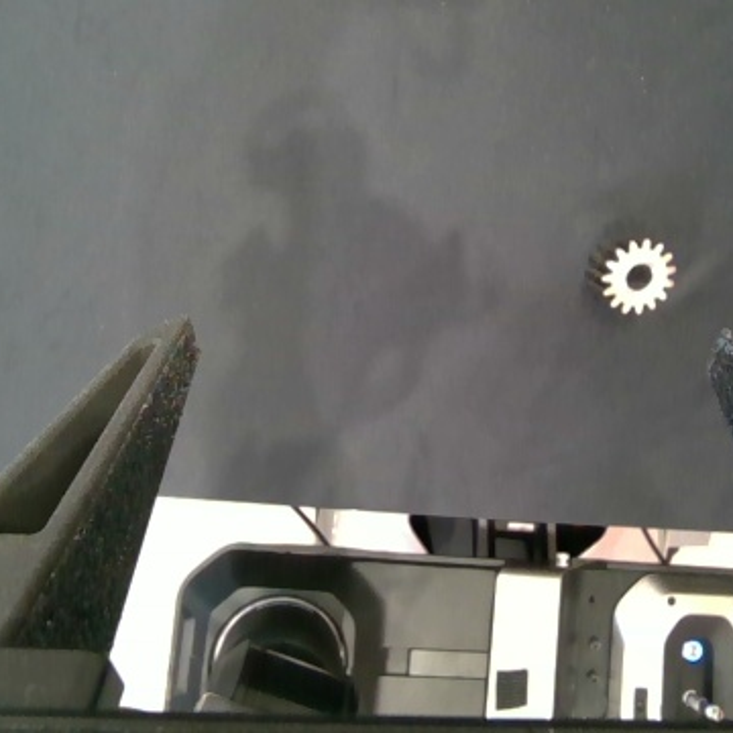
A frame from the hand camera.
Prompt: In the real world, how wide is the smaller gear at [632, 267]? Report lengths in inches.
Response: 1.8 inches

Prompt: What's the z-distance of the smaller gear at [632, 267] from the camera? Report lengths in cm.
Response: 37.4 centimeters

